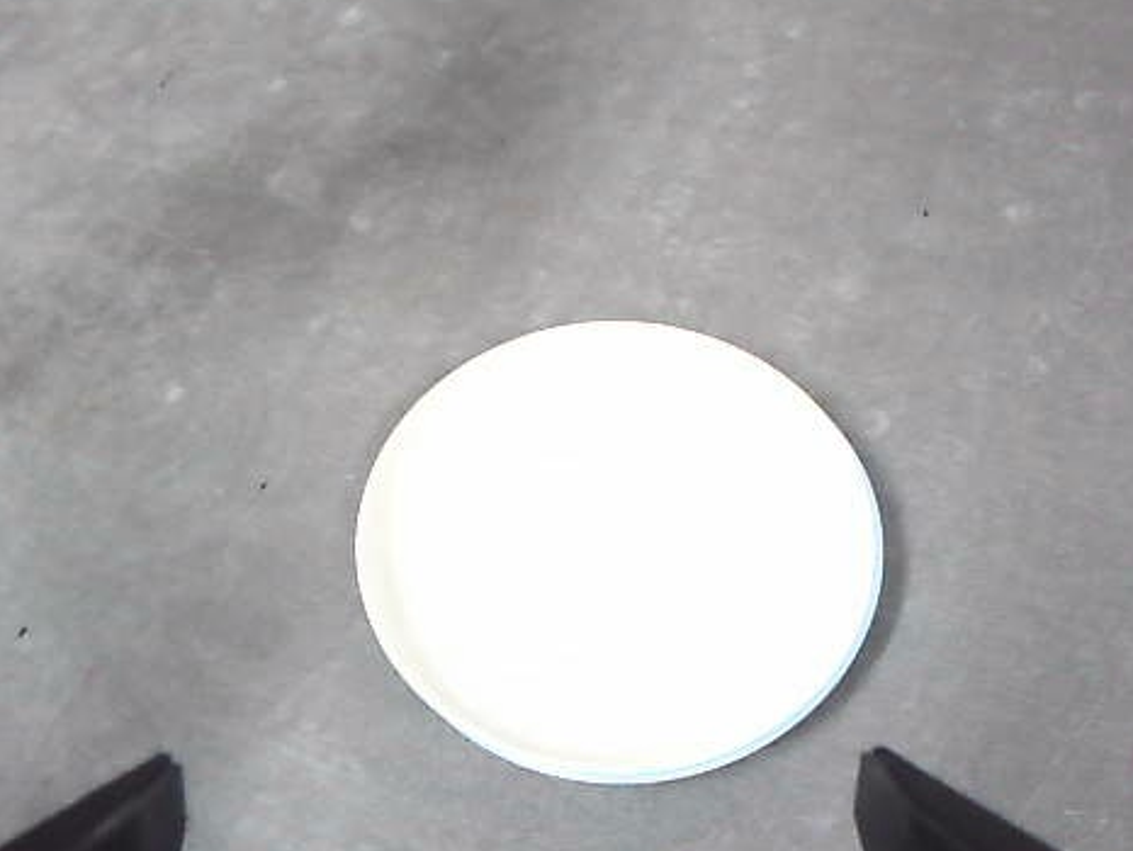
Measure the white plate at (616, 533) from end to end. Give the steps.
True size: about 20.2 cm
Endpoints: (449, 720), (789, 379)
Size in pixels = sqrt((789 - 449)^2 + (720 - 379)^2) = 482 px
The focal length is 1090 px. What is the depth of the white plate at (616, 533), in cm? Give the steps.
Distance from the camera = focal length * true size / size in pixels = 1090 * 20.2 / 482 = 45.7 cm
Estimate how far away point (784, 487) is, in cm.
45.4
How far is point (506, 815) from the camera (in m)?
0.412
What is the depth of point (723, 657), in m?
0.421
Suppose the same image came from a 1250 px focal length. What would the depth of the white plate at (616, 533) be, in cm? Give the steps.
Distance from the camera = focal length * true size / size in pixels = 1250 * 20.2 / 482 = 52.4 cm
